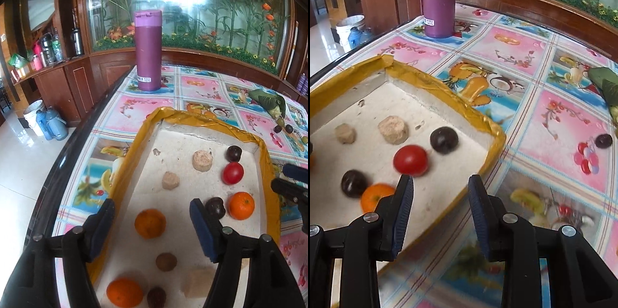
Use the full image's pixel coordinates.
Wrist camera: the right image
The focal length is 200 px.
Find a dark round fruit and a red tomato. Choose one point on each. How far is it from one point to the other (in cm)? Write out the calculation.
Dark round fruit: pixel (443, 140), depth ≈ 18.6 cm
Red tomato: pixel (410, 159), depth ≈ 16.9 cm
Difference across the image ≈ 3.3 cm
Depth difference = 18.6 - 16.9 = 1.7 cm
Straight-line distance = √(difference across the image² + depth difference²) = √(3.3² + 1.7²) = 3.7 cm
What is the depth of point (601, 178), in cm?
17.1
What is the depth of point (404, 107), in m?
0.24
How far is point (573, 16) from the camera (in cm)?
75.8
